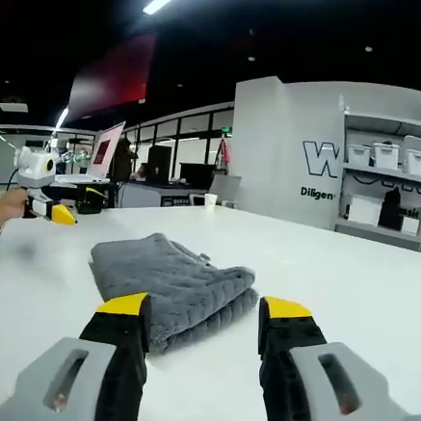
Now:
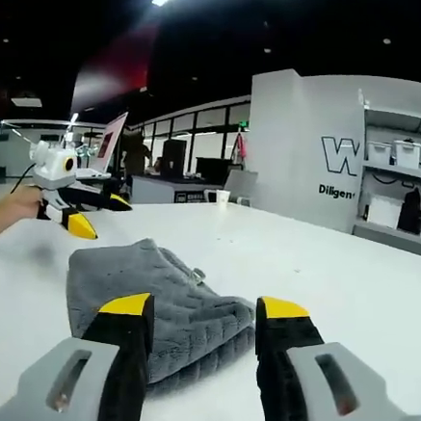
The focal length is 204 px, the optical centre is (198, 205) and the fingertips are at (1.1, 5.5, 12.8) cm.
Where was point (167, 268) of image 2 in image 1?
[178, 254]
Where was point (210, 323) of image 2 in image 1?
[225, 283]
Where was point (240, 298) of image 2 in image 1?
[243, 267]
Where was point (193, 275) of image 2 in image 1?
[199, 258]
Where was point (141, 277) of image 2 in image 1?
[158, 261]
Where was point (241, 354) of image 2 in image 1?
[246, 311]
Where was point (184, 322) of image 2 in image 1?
[202, 286]
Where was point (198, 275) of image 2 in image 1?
[204, 258]
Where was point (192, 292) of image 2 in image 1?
[203, 269]
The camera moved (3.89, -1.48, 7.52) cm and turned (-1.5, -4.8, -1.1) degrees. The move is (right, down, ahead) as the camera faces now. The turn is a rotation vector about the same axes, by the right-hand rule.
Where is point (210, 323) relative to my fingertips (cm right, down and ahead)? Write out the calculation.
Match in image 1: (225, 283)
Lens distortion: too large to triangulate
Depth by eye ≈ 15.9 cm
Right of the camera ≈ 1.1 cm
Down from the camera ≈ 10.4 cm
Offset = (right, down, depth) - fingertips = (1.1, 10.4, 15.9) - (1.1, 5.5, 12.8) = (0.0, 4.9, 3.1) cm
Between the fingers? no
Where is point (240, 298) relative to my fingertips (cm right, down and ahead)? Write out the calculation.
Match in image 1: (243, 267)
Lens distortion: too large to triangulate
Depth by eye ≈ 19.0 cm
Right of the camera ≈ 4.3 cm
Down from the camera ≈ 9.4 cm
Offset = (right, down, depth) - fingertips = (4.3, 9.4, 19.0) - (1.1, 5.5, 12.8) = (3.2, 3.9, 6.2) cm
Between the fingers? no
